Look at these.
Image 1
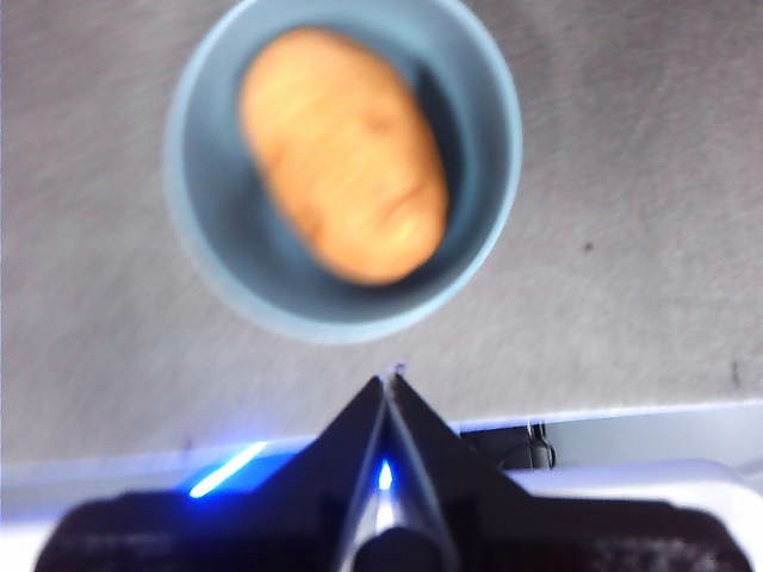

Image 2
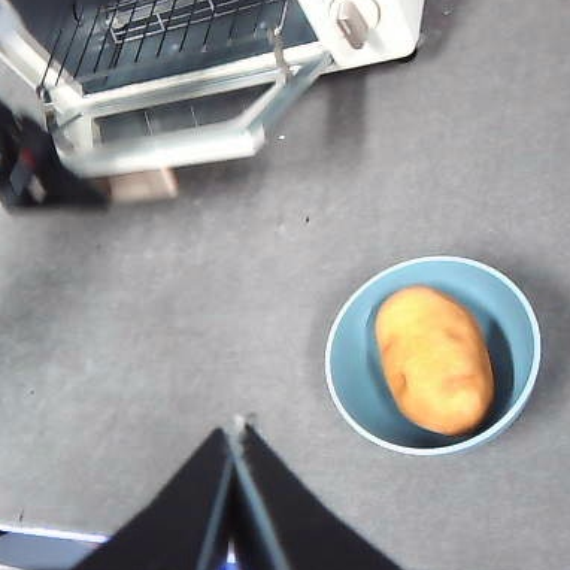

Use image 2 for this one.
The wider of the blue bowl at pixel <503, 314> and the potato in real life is the blue bowl.
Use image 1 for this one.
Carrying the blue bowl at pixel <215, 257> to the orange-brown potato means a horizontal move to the right in the frame.
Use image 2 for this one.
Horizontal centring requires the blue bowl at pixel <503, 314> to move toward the left.
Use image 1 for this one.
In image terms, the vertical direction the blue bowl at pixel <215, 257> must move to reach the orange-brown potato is up.
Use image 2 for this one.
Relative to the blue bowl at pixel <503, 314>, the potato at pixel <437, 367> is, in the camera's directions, 4 cm to the left, 3 cm down and 2 cm back.
